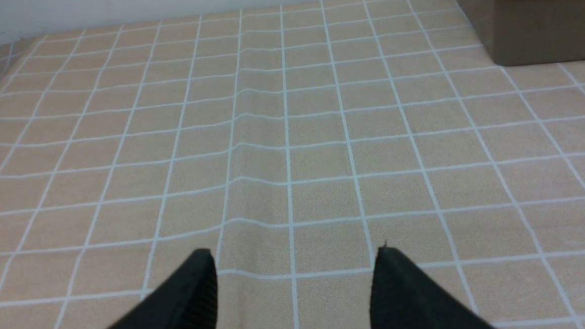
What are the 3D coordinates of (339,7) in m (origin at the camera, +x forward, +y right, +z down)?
(0.526, 0.054, -0.181)

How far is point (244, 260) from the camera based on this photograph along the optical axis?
0.912ft

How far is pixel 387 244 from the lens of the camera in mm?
281

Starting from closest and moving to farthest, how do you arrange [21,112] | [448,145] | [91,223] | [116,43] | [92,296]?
1. [92,296]
2. [91,223]
3. [448,145]
4. [21,112]
5. [116,43]

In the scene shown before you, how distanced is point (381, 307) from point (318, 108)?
0.29m

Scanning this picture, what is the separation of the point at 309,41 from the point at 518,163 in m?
0.24

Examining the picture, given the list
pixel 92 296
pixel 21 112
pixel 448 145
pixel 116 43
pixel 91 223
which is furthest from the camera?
pixel 116 43

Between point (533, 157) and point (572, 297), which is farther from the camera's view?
point (533, 157)

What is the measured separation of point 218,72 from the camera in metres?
0.45

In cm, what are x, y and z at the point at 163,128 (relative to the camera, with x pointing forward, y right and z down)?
(38.8, -11.1, -3.1)

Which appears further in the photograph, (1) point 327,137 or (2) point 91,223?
(1) point 327,137

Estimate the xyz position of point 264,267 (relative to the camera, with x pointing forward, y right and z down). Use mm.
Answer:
(274, -17, 62)

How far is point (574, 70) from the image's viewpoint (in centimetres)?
39.9

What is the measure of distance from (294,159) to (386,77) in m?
0.13

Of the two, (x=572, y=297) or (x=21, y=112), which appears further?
(x=21, y=112)

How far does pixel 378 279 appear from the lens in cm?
10.8

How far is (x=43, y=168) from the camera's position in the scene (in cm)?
36.3

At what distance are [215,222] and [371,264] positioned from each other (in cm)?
10.6

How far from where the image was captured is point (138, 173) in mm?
348

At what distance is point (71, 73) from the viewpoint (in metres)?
0.47

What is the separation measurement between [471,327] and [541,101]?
349mm

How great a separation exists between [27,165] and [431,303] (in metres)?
0.37

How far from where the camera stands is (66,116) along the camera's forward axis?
1.365ft
